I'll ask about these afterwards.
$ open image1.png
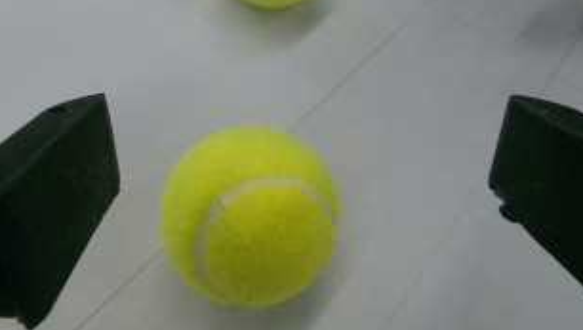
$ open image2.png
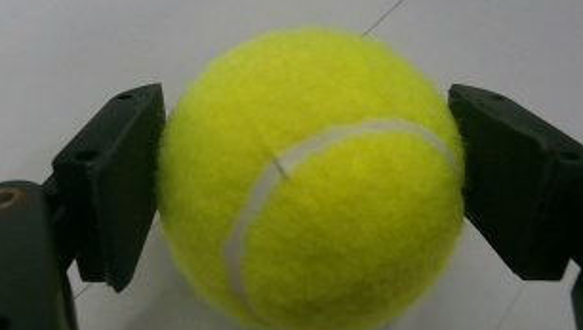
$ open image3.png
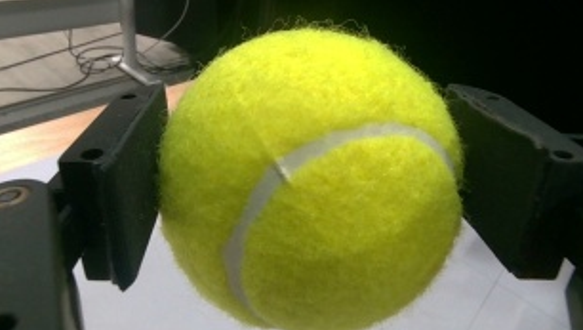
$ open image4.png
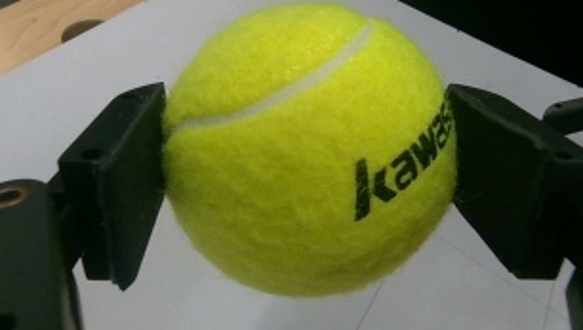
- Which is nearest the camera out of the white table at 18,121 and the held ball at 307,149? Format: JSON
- {"answer": "held ball"}
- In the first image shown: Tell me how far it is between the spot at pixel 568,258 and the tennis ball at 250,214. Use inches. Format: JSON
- {"answer_in": 3.2}
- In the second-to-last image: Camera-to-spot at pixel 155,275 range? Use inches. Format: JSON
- {"answer_in": 12.7}
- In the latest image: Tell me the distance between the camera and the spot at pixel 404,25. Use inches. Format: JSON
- {"answer_in": 16.7}
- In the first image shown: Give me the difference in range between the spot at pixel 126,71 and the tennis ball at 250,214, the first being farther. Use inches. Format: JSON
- {"answer_in": 3.9}
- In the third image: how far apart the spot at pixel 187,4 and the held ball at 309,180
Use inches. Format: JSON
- {"answer_in": 81.2}
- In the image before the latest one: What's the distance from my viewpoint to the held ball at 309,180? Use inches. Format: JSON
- {"answer_in": 2.3}
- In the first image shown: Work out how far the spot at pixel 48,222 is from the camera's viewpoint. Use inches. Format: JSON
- {"answer_in": 2.7}
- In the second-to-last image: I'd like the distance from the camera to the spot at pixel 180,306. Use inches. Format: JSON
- {"answer_in": 12.0}
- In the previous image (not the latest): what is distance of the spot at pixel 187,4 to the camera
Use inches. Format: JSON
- {"answer_in": 75.2}
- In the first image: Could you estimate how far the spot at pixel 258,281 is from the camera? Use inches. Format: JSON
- {"answer_in": 5.3}
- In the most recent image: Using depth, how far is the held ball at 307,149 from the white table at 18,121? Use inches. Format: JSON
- {"answer_in": 11.2}
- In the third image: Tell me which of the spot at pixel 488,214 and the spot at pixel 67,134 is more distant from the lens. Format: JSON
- {"answer": "spot at pixel 67,134"}
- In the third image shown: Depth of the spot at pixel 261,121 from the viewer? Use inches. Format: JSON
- {"answer_in": 2.4}
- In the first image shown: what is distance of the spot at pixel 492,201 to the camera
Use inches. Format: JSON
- {"answer_in": 8.4}
